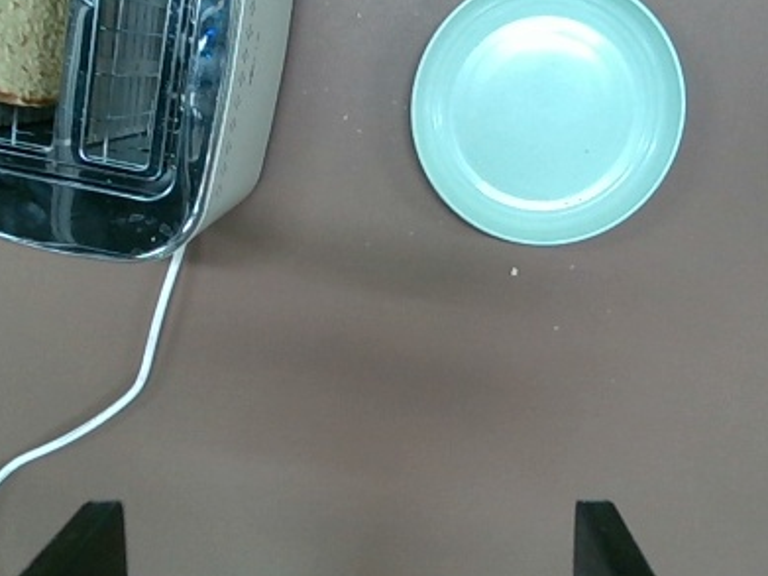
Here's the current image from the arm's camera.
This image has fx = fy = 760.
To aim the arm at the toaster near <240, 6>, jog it 7.5 cm left and 15.7 cm up.
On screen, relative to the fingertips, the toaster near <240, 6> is higher.
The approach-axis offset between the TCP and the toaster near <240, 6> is 24.8 cm.
